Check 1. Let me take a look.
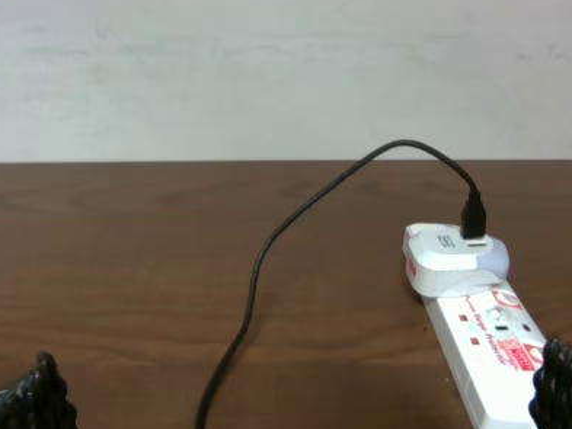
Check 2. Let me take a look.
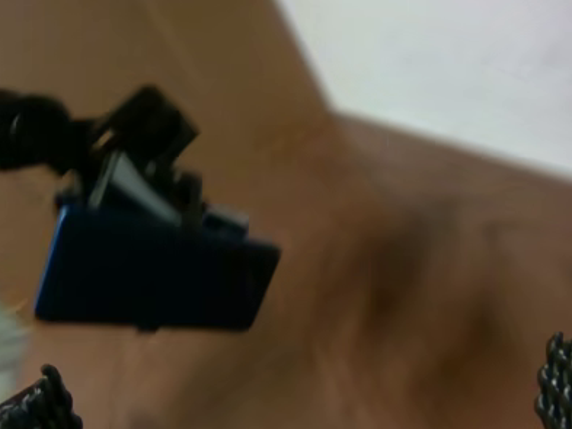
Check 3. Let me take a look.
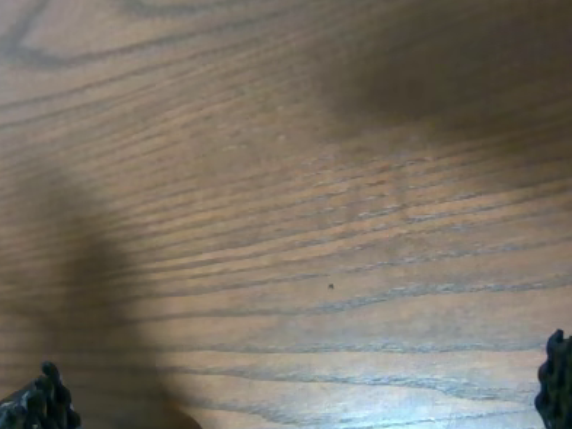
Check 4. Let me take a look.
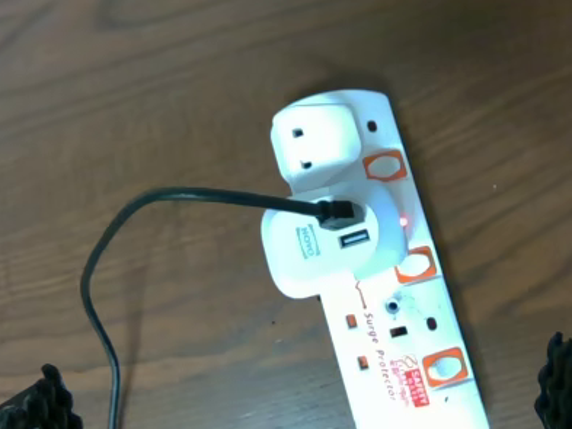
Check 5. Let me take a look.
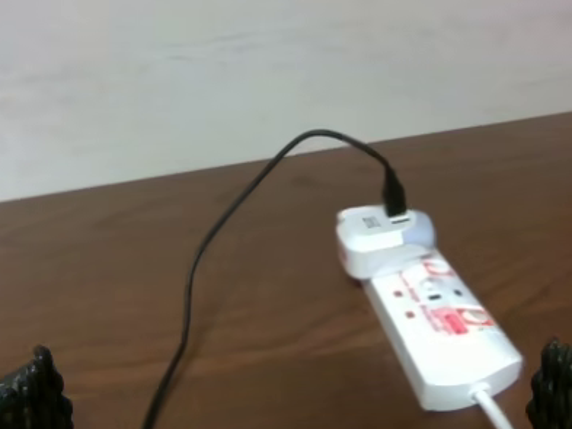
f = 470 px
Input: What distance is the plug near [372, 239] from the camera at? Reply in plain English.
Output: About 34.4 cm.
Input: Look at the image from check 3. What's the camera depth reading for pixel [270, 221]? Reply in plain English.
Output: Maybe 23.6 cm.
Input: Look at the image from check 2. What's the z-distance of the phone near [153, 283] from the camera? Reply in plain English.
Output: Maybe 30.4 cm.
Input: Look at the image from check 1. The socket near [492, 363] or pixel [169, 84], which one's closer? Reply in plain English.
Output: Going with the socket near [492, 363].
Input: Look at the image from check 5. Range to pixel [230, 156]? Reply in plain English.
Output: It's about 62.8 cm away.
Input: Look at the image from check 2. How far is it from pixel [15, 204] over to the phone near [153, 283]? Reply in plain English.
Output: Straight line: 77.7 cm.
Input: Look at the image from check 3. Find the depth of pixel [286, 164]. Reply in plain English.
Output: Estimated at 23.5 cm.
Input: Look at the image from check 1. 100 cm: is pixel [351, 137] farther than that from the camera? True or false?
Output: False
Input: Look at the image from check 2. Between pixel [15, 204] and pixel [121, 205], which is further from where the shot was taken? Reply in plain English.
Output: Pixel [15, 204] is further.
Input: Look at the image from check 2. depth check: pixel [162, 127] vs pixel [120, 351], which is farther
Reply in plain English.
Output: Pixel [120, 351], by depth.
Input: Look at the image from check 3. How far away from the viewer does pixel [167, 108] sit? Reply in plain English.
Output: The camera is 26.2 cm from pixel [167, 108].
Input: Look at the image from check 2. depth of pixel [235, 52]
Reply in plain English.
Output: Its depth is about 98.7 cm.
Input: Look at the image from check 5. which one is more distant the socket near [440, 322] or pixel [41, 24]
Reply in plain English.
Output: Pixel [41, 24] is more distant.
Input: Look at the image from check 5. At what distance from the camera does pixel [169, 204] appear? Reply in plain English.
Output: It's roughly 55.7 cm from the lens.
